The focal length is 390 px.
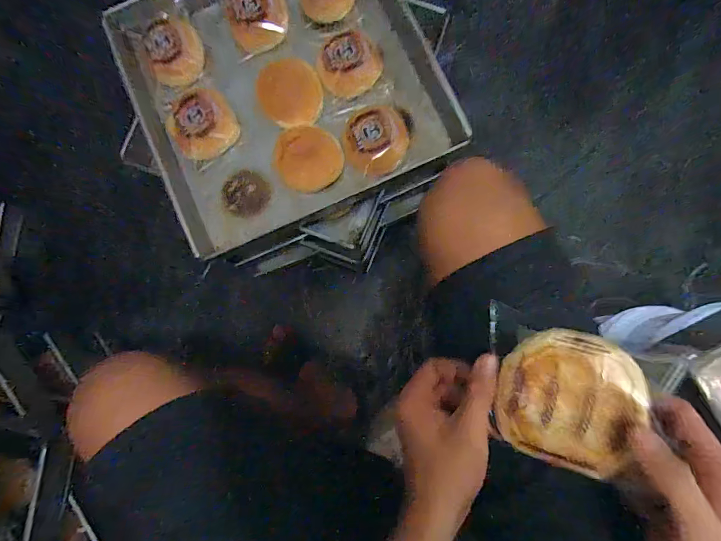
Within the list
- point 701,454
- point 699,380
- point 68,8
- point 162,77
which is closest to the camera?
point 701,454

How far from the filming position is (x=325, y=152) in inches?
21.95

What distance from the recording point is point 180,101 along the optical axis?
1.885 feet

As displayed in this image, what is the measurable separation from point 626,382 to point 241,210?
513 mm

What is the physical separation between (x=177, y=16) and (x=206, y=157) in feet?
0.727

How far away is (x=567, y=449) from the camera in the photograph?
0.273m

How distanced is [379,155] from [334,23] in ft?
0.776

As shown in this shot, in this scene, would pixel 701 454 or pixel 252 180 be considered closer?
pixel 701 454

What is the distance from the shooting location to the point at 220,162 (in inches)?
22.81

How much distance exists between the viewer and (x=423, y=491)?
0.289 m

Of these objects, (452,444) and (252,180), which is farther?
(252,180)

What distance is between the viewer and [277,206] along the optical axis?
0.573 metres

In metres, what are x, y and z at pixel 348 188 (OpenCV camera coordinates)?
(-0.018, -0.120, 0.567)

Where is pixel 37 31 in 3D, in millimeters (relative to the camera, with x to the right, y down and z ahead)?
(-380, -281, 454)

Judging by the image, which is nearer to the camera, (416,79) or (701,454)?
(701,454)

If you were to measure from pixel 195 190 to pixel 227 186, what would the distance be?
4.6cm

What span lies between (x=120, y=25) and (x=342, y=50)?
0.327m

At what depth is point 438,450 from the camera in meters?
0.295

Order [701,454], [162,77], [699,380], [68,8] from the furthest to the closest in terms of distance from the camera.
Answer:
1. [162,77]
2. [68,8]
3. [699,380]
4. [701,454]

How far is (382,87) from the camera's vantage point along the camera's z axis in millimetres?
584

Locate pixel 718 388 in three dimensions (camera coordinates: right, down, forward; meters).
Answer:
(0.410, 0.135, 0.442)

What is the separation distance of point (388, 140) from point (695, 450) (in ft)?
1.506

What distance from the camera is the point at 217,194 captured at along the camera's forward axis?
1.892 feet
